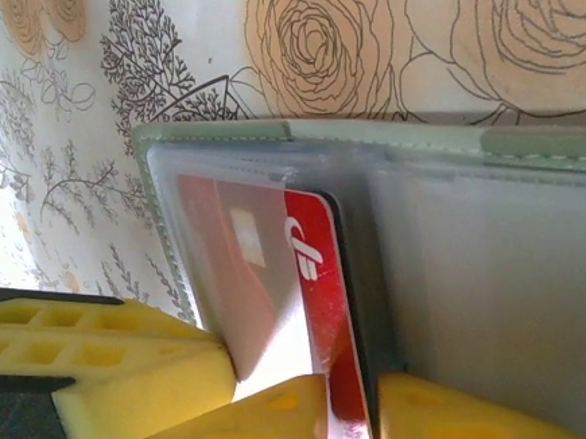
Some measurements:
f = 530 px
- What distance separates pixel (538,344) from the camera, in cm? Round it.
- 8 cm.
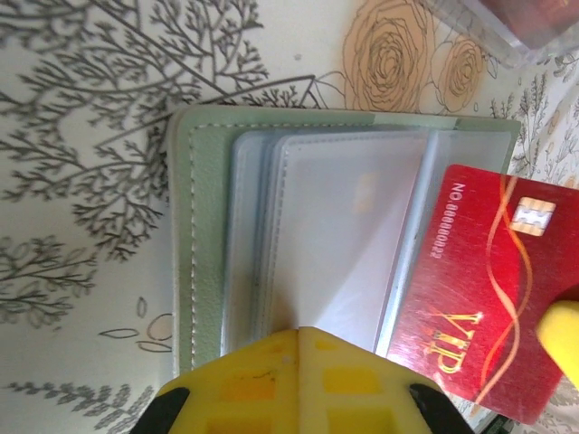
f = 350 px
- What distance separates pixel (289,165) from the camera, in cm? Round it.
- 8 cm.
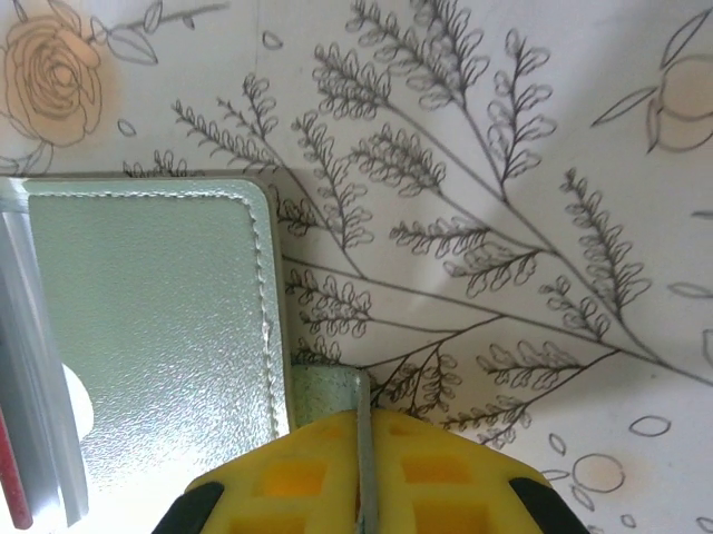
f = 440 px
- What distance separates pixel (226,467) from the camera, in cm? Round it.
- 7 cm.
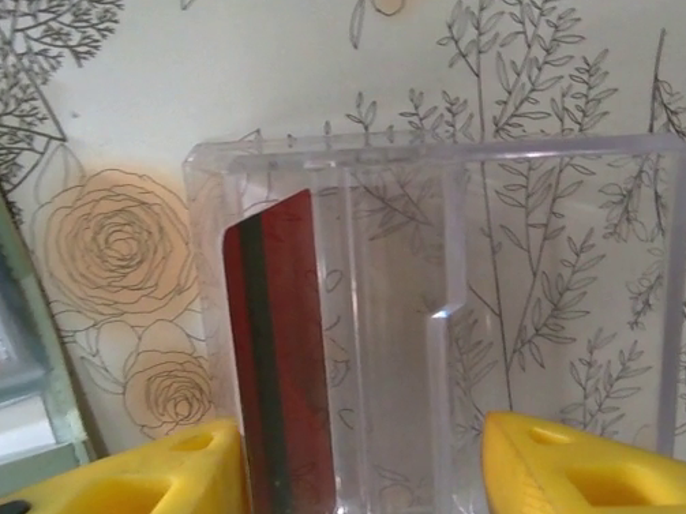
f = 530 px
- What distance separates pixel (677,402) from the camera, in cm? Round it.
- 15 cm.
